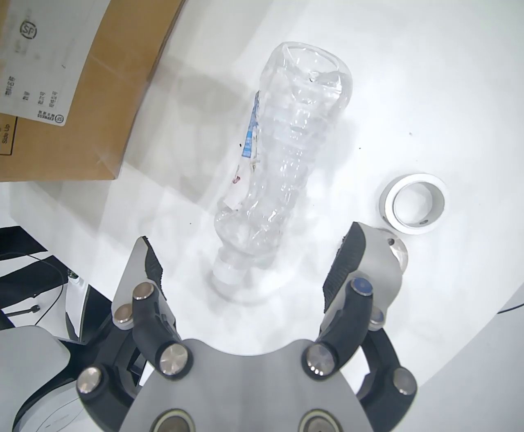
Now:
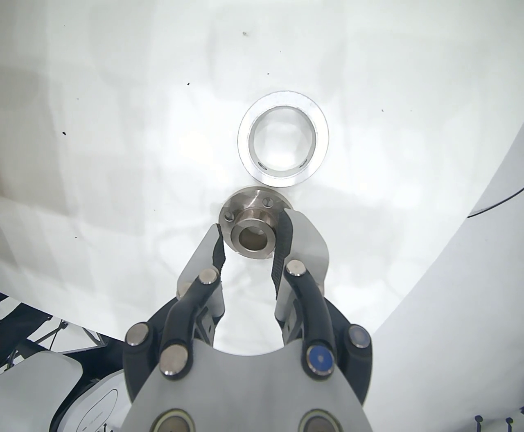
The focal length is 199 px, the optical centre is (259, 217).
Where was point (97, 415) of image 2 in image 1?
[63, 417]
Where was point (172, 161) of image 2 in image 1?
[321, 192]
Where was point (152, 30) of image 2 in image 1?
[351, 109]
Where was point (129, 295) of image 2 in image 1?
[206, 290]
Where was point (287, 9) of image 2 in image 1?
[443, 130]
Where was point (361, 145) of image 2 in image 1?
[464, 223]
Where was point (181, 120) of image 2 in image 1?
[344, 167]
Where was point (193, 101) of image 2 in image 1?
[358, 159]
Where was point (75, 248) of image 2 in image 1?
[183, 231]
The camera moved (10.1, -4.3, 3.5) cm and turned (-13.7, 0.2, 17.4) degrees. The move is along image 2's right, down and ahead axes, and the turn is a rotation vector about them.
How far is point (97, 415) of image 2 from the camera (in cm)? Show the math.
Same point in image 1: (63, 417)
Lens distortion: too large to triangulate
Depth ≈ 44.2 cm
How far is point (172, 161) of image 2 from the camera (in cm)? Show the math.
Same point in image 1: (321, 192)
Lens distortion: small
Corrected for the turn = (321, 192) rotated by (13.7, -0.2, -17.4) degrees = (306, 123)
Shift in x = 306 - 172 = 134 px
Pixels from centre = 306 - 259 = 47 px
Depth = (focal length × move right - pixels from centre × move ahead) / shift = (199 × 10.1 - 47 × 3.5) / 134 = (2009.9 - 164.5) / 134 = 1845.4 / 134 = 13.8 cm
